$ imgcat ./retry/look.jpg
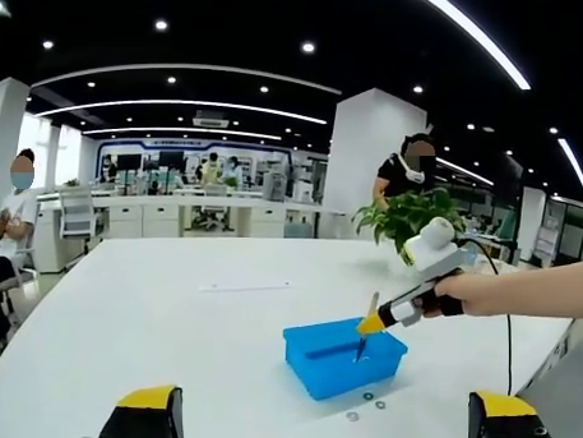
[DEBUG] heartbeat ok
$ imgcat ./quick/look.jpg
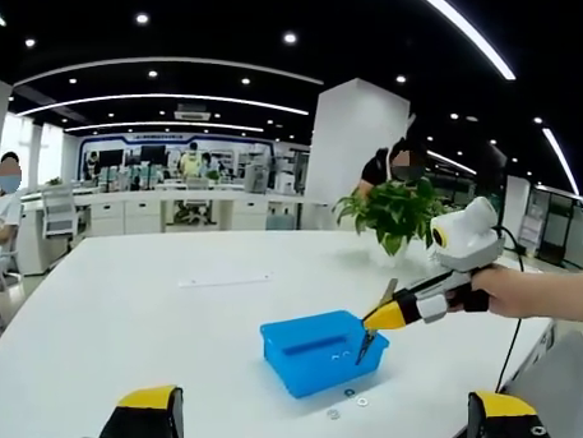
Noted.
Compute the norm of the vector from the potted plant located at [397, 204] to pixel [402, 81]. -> roughly 311 centimetres
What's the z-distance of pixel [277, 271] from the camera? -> roughly 77 centimetres
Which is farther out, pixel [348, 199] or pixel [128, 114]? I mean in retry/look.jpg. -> pixel [128, 114]
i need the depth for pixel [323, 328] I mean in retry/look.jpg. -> roughly 41 centimetres
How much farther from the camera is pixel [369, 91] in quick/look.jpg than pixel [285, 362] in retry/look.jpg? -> 279 centimetres
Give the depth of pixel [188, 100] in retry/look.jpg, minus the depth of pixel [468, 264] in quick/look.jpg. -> 419 centimetres
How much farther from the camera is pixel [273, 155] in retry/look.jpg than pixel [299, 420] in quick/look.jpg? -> 574 centimetres
